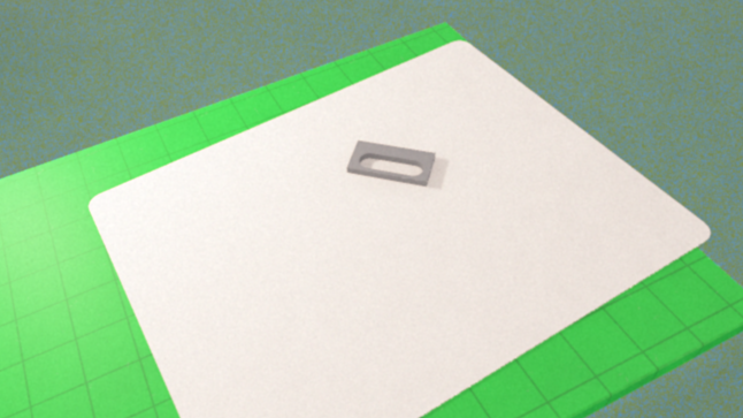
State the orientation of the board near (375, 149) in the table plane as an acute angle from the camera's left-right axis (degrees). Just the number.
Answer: 15
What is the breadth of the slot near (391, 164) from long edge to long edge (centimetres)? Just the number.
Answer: 2.6
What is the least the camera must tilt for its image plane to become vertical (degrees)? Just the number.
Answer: 49
